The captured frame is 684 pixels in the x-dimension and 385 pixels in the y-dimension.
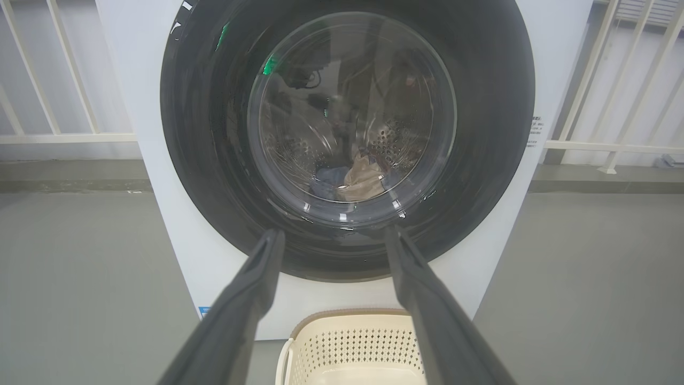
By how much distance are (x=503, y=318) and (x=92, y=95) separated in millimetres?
1749

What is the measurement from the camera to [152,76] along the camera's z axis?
12.25 inches

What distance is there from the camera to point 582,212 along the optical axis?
121.3 cm

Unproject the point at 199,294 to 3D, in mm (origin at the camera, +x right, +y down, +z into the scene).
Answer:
(-279, 172, 491)

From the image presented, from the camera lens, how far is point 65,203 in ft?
3.580

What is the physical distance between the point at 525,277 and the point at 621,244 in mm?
563

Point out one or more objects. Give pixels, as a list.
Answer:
- clothes (358, 179)

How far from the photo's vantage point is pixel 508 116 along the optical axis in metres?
0.352

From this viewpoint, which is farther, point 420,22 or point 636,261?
point 636,261

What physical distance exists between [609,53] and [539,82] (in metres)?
1.485

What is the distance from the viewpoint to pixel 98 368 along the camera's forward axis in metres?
0.514

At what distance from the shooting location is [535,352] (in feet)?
1.916

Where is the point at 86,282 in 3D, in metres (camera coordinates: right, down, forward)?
(-0.750, 0.224, 0.716)

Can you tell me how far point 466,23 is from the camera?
30.1cm

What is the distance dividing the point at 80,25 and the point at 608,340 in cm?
200.6

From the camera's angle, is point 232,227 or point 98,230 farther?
point 98,230

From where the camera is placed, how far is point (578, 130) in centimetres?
141.8
